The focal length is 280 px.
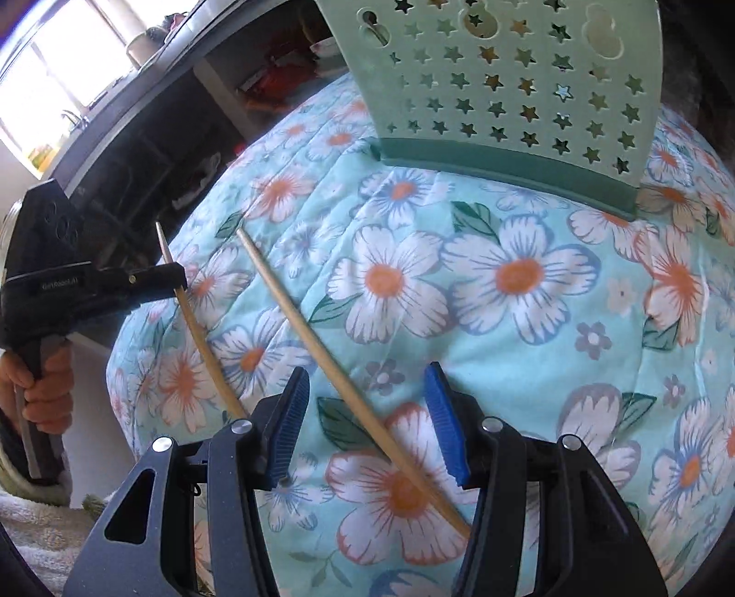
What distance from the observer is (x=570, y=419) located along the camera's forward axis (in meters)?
0.081

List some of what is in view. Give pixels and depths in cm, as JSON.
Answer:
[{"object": "green utensil holder", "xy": [505, 92], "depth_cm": 10.0}]

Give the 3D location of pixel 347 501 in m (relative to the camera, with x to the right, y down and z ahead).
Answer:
(-0.007, 0.083, 0.098)

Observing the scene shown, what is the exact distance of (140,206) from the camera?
90.7 cm

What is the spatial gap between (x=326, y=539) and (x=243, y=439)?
69 mm

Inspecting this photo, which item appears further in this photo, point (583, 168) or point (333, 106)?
point (333, 106)

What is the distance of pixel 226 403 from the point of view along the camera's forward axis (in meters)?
0.137

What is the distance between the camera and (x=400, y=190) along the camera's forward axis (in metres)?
0.165

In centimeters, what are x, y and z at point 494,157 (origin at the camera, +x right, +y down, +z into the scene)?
(7.7, -8.6, 13.8)

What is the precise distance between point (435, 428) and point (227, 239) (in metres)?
0.199

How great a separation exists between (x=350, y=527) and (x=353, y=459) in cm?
3.2

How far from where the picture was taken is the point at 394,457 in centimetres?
10.1

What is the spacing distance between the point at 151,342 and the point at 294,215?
15.5 cm

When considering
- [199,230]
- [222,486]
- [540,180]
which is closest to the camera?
[222,486]

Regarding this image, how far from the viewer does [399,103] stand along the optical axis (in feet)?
0.468

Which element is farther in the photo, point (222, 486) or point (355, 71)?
point (355, 71)

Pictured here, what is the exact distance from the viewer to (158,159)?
0.852 metres

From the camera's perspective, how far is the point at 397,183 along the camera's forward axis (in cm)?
17.0
